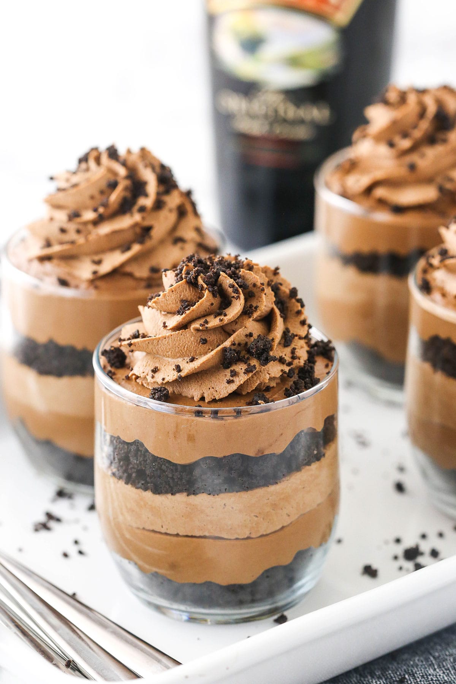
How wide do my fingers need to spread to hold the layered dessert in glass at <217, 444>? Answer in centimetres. approximately 6.9 centimetres
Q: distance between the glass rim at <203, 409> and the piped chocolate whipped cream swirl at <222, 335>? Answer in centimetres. approximately 2.9 centimetres
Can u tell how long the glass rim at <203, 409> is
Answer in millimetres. approximately 64 millimetres
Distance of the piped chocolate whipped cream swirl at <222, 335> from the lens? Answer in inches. approximately 15.1 inches
